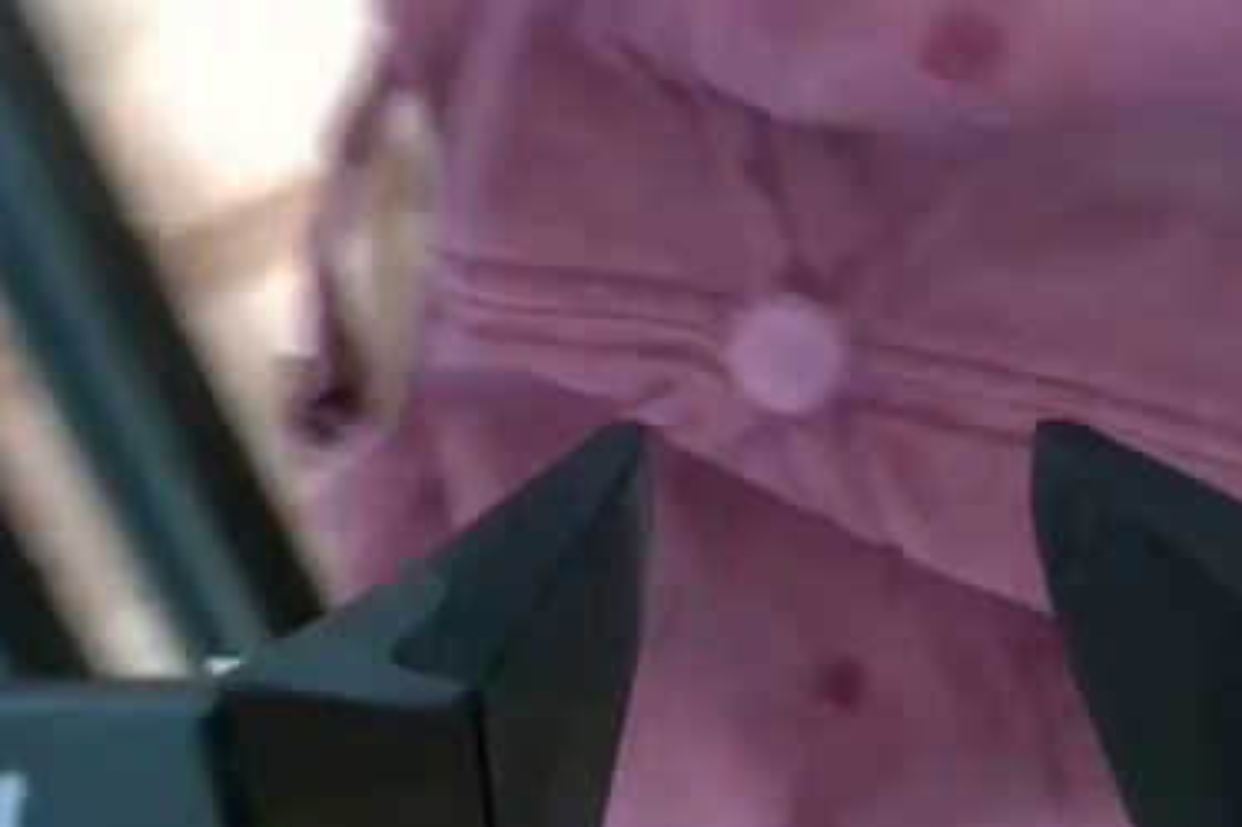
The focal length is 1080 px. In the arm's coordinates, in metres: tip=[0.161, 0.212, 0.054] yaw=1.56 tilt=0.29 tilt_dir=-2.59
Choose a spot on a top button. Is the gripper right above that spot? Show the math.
Top button: pixel (785, 330)
Spot straight below the gripper: (873, 398)
Error right in the picture: about -0.012 m
Error up in the picture: about 0.010 m
Picture right, in the arm's axes = (cos(yaw), sin(yaw)) = (cos(1.56), sin(1.56)) = (0.011, 1.000)
Picture up, in the arm's axes = (-sin(yaw), cos(yaw)) = (-1.000, 0.011)
Move = error right * picture right + error up * picture up = -0.012 * (0.011, 1.000) + 0.010 * (-1.000, 0.011) = (-0.010, -0.012) m
Target = tip + move = (0.161, 0.212) + (-0.010, -0.012) = (0.151, 0.200) m
Length of the move = sqrt((-0.010)^2 + (-0.012)^2) = 0.016 m
Lined up (within 0.02 m)? 0.016 < 0.02, so yes
